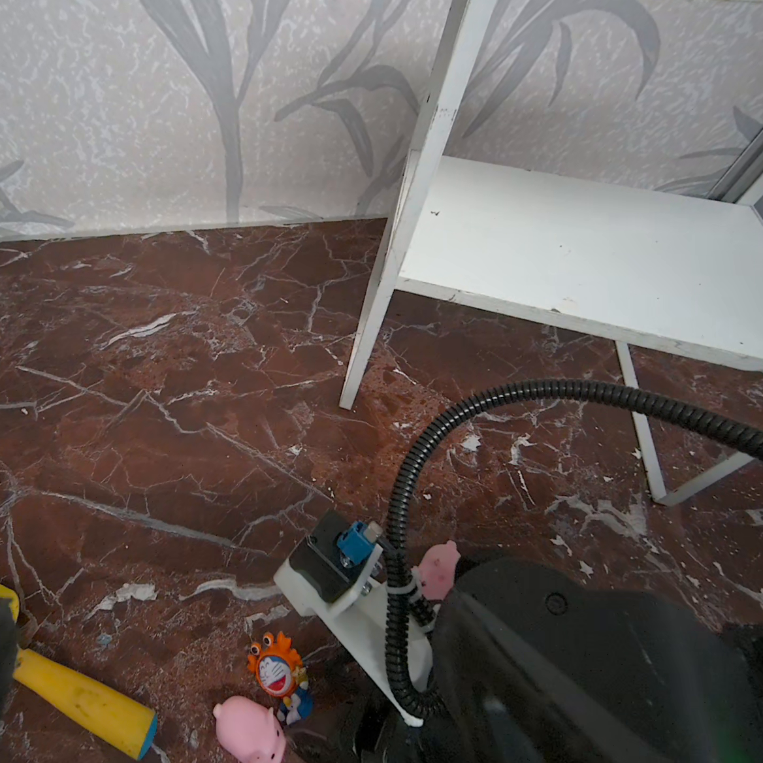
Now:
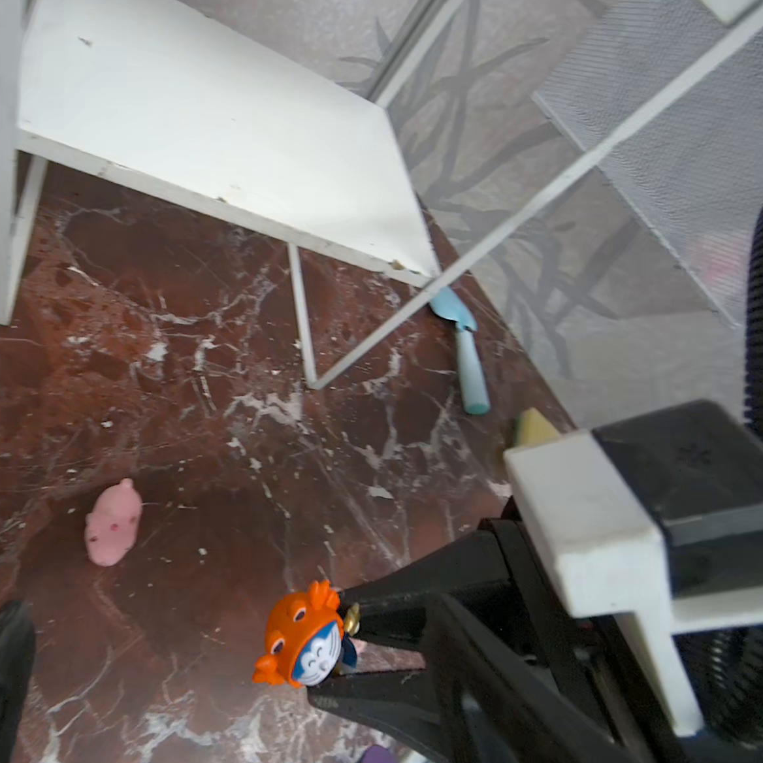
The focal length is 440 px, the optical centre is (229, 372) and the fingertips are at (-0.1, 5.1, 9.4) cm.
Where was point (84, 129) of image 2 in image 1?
[441, 271]
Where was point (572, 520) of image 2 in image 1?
out of view
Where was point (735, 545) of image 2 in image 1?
out of view
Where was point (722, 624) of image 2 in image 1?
out of view
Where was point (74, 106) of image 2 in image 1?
[432, 257]
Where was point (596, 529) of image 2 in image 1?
out of view
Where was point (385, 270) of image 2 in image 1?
out of view
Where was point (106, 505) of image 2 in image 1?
[435, 557]
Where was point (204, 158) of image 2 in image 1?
[536, 280]
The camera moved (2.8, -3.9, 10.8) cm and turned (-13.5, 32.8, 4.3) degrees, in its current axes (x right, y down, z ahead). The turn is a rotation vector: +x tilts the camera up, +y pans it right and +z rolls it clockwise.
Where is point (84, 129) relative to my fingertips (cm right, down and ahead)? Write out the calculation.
In image 1: (441, 271)
Lens distortion: small
With the camera's turn undone = (441, 271) rotated by (13.5, -32.8, -4.3) degrees = (167, 160)
Parallax in x = 167 - 84 = 83 px
Pixels from centre = 167 - 229 = -62 px
Depth = (focal length * move right - pixels from centre * move ahead) / parallax = (440 * 2.8 - (-62) * 10.8) / 83 = (1232 - (-669.6)) / 83 = 1901.6 / 83 = 22.9 cm
Right of the camera: about -7.5 cm
Down from the camera: about -11.8 cm
From the fingertips = (right, down, depth) - fingertips = (-7.5, -11.8, 22.9) - (-0.1, 5.1, 9.4) = (-7.4, -16.9, 13.5) cm
Between the fingers? no
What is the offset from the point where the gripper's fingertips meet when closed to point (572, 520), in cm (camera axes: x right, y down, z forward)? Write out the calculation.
In image 1: out of view, so can't triangulate
Estimated depth: about 9.9 cm
Right of the camera: about 7.8 cm
Down from the camera: about 3.1 cm
From the fingertips = (right, down, depth) - fingertips = (7.8, 3.1, 9.9) - (-0.1, 5.1, 9.4) = (7.9, -2.0, 0.5) cm
Between the fingers? no
